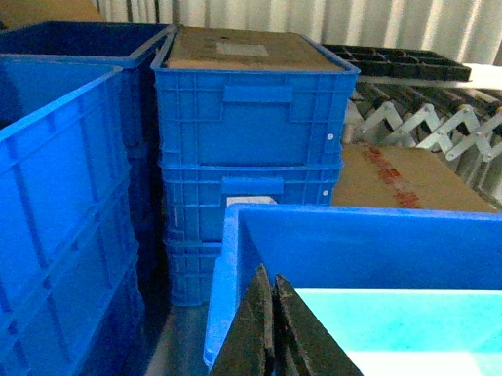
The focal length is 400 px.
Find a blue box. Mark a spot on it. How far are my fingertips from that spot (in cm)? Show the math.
Where the fingertips would meet: pixel (267, 291), depth ≈ 10.0 cm
Blue box: pixel (221, 117), depth ≈ 61.0 cm
Ahead = object depth − fingertip depth = 61.0 − 10.0 = 51.0 cm
Right of the fingertips ≈ -2.6 cm
Down from the fingertips ≈ -15.4 cm
Total distance = √(ahead² + right² + down²) = √(51.0² + (-2.6)² + (-15.4)²) = 53.3 cm
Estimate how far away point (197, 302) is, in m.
0.784
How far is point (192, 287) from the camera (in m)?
0.767
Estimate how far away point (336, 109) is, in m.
0.624
